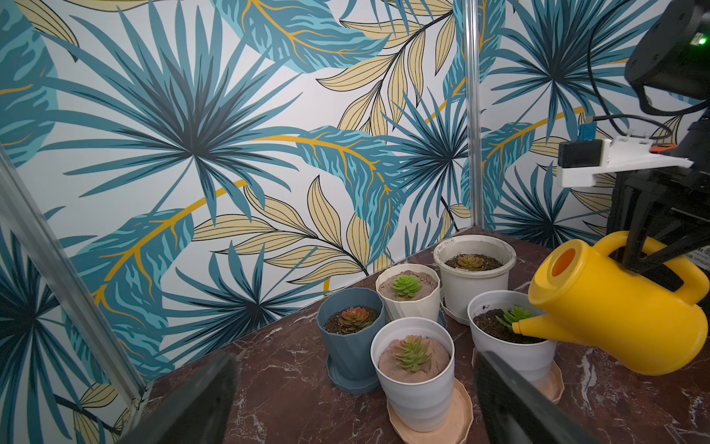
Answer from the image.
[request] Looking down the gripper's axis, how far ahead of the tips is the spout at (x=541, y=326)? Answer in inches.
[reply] 7.0
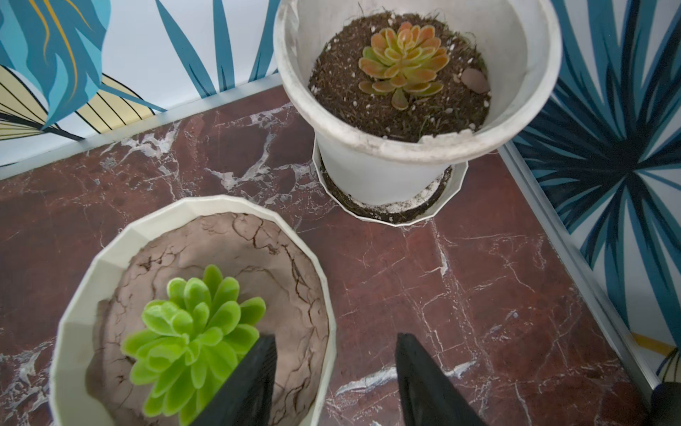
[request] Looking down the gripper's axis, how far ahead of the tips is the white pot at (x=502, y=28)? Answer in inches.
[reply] 5.5
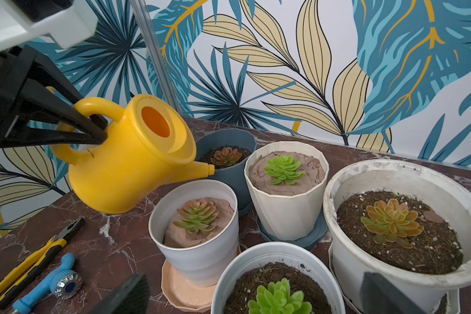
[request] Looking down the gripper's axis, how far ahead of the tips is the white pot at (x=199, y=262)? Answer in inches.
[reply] 6.0
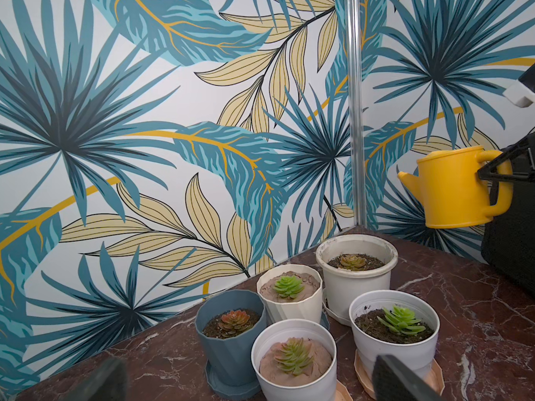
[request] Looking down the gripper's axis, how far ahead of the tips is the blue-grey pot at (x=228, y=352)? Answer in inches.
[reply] 9.3
